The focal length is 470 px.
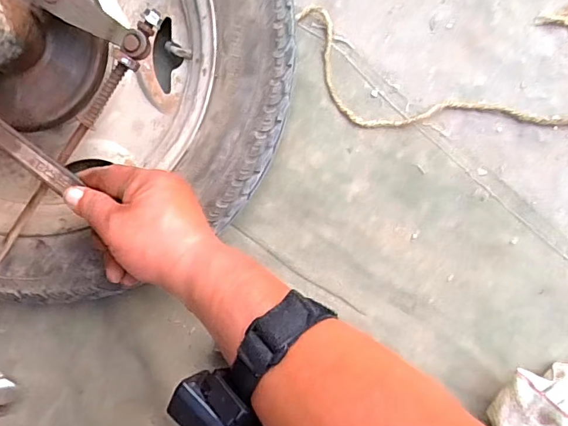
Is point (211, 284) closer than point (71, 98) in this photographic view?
Yes

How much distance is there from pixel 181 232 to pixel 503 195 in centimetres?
32.6

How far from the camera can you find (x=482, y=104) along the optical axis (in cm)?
47.0

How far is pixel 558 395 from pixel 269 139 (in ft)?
1.182

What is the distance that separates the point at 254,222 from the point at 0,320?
0.277 meters

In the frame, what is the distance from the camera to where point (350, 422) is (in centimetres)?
21.0

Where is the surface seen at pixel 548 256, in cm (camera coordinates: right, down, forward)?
(25.6, 4.3, 47.2)

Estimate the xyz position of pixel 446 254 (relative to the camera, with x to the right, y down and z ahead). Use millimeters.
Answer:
(159, 41, 474)

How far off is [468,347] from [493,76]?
26.5 centimetres

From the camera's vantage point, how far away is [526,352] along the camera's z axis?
0.467 metres

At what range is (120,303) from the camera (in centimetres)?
46.2

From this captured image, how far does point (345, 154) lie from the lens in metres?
0.465

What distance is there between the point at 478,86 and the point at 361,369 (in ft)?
1.153

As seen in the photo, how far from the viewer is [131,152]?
1.417 feet

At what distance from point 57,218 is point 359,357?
0.298 meters

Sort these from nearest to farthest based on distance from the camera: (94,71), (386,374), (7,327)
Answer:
1. (386,374)
2. (94,71)
3. (7,327)

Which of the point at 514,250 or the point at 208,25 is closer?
the point at 208,25

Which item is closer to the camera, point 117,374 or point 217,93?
point 217,93

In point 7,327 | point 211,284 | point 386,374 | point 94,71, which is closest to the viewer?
point 386,374

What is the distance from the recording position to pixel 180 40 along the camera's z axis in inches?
16.47

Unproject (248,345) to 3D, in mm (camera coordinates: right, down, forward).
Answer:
(-20, 74, 257)

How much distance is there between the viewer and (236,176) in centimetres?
39.3

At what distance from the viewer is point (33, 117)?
0.376m
